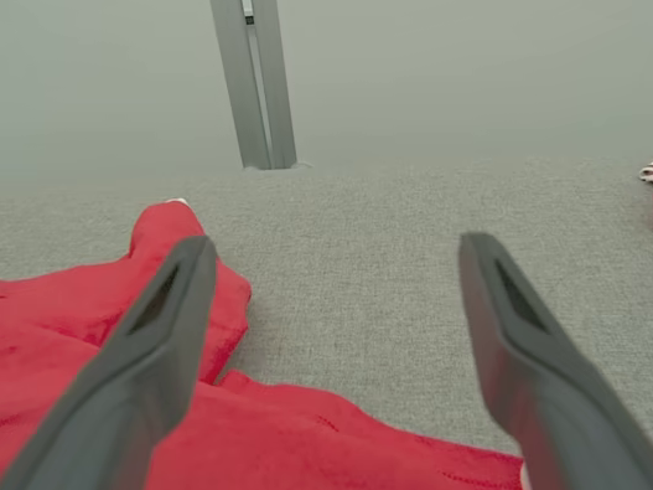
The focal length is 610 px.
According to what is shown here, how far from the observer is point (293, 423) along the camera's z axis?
0.22 metres

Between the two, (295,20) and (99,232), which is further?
(295,20)

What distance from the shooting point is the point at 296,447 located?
21.2 cm

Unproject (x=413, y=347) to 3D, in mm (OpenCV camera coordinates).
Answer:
(41, 49, 296)

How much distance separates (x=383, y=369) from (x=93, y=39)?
25.75 inches

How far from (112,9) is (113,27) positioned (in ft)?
0.07

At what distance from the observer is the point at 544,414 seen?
0.08 m

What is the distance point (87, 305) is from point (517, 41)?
2.017 feet

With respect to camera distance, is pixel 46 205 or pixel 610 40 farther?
pixel 610 40

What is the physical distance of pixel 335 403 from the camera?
254 millimetres

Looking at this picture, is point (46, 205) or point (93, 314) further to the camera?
point (46, 205)

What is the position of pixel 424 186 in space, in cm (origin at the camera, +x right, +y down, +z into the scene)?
(7.1, -4.3, 44.8)

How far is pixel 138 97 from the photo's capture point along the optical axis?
0.79 m

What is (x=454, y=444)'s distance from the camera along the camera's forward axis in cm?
23.8

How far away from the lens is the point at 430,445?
241 mm

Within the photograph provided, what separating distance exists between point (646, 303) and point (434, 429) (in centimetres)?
13.4

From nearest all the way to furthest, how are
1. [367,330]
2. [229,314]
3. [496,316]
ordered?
[496,316] < [229,314] < [367,330]

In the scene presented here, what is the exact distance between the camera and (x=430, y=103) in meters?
0.76

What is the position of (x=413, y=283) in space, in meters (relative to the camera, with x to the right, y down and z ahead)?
(0.047, 0.021, 0.338)

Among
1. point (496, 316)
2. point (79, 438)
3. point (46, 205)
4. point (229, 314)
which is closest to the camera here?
point (79, 438)

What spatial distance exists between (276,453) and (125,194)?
334 mm

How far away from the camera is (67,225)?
0.44m

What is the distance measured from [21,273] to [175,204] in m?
0.13
